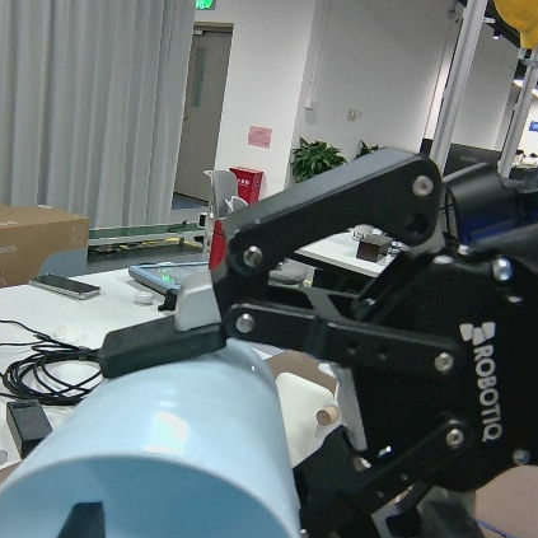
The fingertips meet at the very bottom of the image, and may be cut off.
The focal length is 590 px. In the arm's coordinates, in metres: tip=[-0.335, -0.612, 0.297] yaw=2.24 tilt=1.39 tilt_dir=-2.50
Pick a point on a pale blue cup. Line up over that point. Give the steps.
Pale blue cup: at (177, 445)
Where the gripper would land: (270, 519)
Error right in the image ≈ -0.028 m
Error up in the image ≈ -0.020 m, after correcting for the viewing angle (in raw pixels, the point is above the landing spot)
Image right, in the arm's axes = (cos(yaw), sin(yaw)) = (cos(2.24), sin(2.24)) = (-0.620, 0.784)
Image up, in the arm's axes = (-sin(yaw), cos(yaw)) = (-0.784, -0.620)
Move = error right × image right + error up × image up = -0.028 × (-0.620, 0.784) + (-0.020) × (-0.784, -0.620) = (0.033, -0.010) m
Goal = tip + move = (-0.335, -0.612) + (0.033, -0.010) = (-0.302, -0.622) m
Distance to move = √(0.033² + (-0.010)²) = 0.034 m
Lined up before the move (within 0.02 m)? 0.034 ≥ 0.02, so no
